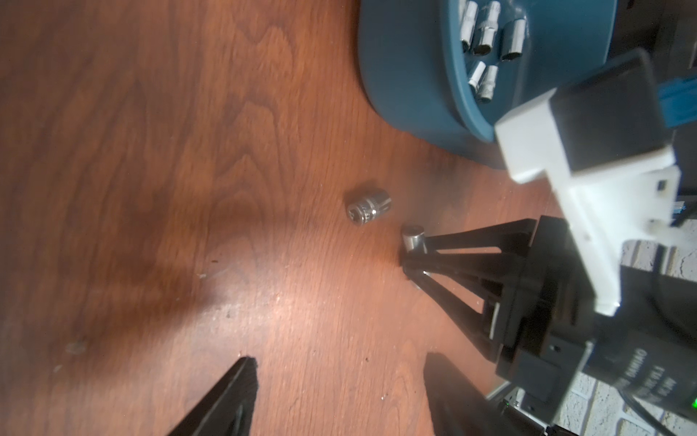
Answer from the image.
Report the distance the storage box at column 407, row 83 lies ahead of the fingertips along the gripper's heading. Answer in metres. Leave out the unit. -> 0.065
Move the jaws to point at the storage box at column 407, row 83: how far each way? Answer in metres. -> right 0.029, up 0.091
